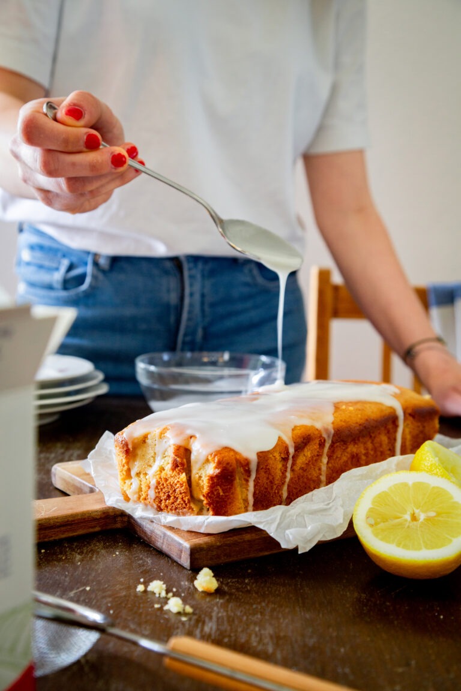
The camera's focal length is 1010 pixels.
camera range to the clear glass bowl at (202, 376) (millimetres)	974
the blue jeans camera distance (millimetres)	1066
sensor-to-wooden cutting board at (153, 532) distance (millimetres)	693
